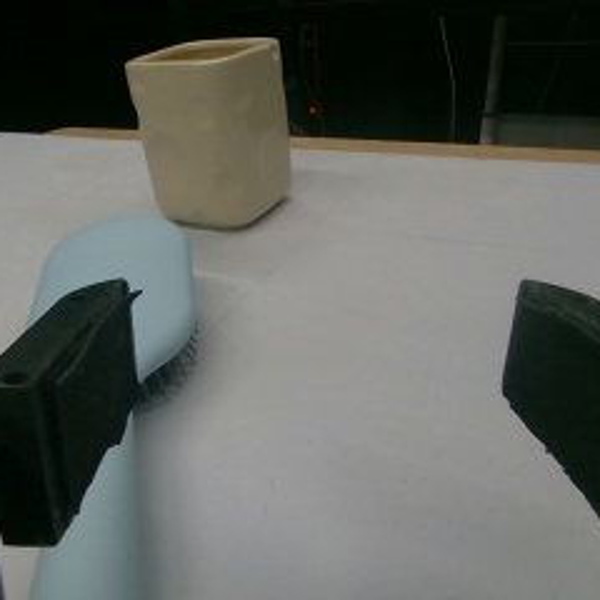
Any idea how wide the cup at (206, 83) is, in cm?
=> 9.3 cm
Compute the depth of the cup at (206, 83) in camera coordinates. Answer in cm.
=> 30.8 cm
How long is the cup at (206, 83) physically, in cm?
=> 13.0 cm
